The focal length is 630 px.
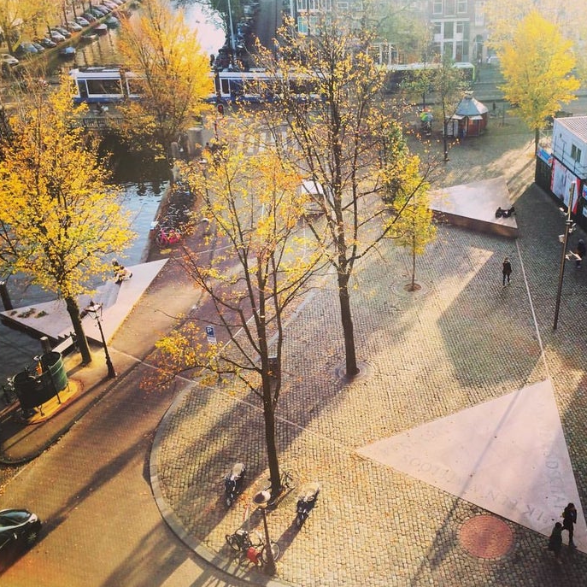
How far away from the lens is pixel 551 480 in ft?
65.2

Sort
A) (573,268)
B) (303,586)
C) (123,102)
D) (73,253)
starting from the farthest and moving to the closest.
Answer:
(123,102) → (573,268) → (73,253) → (303,586)

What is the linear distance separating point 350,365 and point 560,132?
75.4ft

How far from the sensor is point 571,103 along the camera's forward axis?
188 ft

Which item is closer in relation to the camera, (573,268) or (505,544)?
(505,544)

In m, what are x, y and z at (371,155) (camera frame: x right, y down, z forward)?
(5.39, -9.60, 43.89)

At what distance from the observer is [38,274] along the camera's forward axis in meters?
25.6

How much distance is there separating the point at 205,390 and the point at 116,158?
3686 cm

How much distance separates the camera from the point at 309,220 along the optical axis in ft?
77.4

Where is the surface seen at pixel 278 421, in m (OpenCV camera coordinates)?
(-0.57, 4.74, 23.46)

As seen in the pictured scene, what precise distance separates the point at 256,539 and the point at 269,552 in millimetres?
982

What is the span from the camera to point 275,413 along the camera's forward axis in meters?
24.0

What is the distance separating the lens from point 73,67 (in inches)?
3152

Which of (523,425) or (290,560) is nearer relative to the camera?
(290,560)

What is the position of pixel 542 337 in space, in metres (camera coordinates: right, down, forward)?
(10.52, 1.84, 26.63)

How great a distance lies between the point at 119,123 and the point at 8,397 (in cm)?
3682

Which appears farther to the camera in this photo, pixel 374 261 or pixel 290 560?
pixel 374 261

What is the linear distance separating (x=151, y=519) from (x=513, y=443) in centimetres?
1226

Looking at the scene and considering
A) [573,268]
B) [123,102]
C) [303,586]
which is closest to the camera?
[303,586]

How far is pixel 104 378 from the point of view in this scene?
2720cm

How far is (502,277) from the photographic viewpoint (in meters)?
31.2

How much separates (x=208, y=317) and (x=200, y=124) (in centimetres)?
3267

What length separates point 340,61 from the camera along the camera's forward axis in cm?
2244
